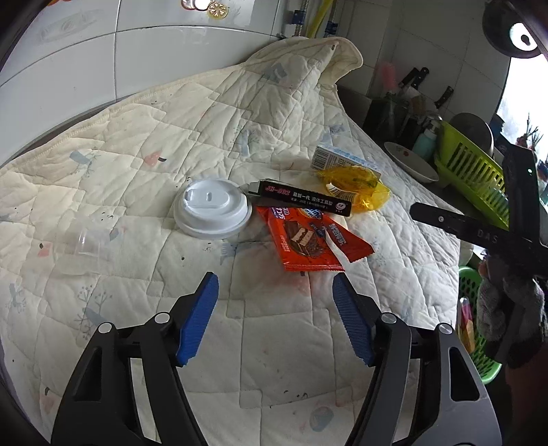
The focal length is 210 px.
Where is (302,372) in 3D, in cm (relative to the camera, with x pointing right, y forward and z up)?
(2.1, 13.8, -12.1)

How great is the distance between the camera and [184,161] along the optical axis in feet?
0.926

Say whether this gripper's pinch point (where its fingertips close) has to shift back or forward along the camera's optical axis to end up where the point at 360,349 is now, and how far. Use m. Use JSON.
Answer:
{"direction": "back", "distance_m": 0.060}

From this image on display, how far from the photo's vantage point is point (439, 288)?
217 mm

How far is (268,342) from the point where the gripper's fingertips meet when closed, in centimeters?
6.7

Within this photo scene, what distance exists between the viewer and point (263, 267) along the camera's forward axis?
203 millimetres

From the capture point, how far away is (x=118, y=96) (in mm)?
199

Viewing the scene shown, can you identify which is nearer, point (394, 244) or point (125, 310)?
point (125, 310)

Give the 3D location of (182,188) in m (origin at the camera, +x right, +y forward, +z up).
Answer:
(-0.124, 0.258, 0.044)

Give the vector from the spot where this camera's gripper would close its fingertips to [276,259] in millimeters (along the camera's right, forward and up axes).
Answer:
(1, 81, -3)

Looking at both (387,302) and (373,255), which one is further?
(373,255)

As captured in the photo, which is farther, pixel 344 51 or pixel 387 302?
pixel 344 51

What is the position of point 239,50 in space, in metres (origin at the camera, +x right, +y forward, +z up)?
(-0.071, 0.309, 0.334)

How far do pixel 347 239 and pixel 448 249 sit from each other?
0.794ft

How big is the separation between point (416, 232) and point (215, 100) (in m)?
0.399

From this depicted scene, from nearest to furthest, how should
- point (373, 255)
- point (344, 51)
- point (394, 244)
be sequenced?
point (373, 255), point (394, 244), point (344, 51)

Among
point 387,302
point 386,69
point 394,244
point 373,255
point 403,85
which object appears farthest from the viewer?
point 403,85

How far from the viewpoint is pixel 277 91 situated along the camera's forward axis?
32.2 centimetres

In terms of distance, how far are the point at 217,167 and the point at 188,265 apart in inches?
6.48

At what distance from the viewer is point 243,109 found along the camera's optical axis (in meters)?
0.330

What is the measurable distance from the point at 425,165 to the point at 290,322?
1.993 ft

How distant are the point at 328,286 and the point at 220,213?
13.5cm

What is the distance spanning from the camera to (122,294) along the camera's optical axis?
0.483ft

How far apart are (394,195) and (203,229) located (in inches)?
13.25

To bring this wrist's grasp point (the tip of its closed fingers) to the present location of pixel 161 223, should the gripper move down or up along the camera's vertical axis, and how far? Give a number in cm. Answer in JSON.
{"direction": "up", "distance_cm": 3.3}

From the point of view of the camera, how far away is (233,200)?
0.239 meters

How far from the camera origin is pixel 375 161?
16.42 inches
